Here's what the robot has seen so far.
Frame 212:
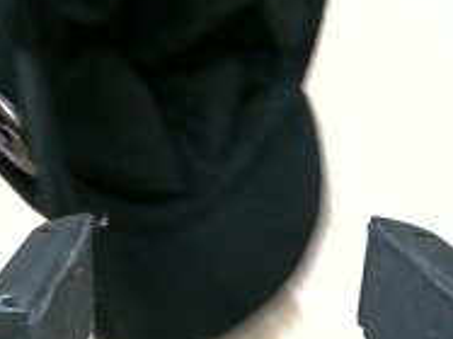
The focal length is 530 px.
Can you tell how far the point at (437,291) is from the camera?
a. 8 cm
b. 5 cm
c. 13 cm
a.
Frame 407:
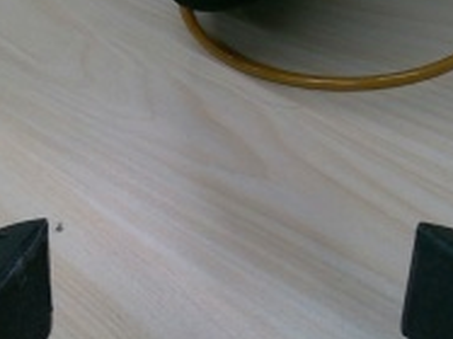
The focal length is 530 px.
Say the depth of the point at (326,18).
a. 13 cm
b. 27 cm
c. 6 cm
b.
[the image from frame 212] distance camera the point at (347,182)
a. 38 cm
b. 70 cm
a.
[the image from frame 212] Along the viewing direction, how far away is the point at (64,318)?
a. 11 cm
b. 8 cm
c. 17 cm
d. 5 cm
b.
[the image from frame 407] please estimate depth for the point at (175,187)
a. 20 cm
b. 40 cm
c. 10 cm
a.
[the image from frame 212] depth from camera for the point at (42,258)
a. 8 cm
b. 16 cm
a.
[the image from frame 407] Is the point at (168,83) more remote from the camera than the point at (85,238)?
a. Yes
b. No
a.
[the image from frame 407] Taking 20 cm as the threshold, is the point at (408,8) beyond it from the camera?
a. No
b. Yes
b.
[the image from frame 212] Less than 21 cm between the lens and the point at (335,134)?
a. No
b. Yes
a.
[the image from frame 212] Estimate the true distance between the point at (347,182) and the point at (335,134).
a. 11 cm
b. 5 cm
b.
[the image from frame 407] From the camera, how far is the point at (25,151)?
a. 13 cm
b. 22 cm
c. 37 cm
b.
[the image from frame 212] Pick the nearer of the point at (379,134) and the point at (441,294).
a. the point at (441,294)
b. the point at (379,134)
a.
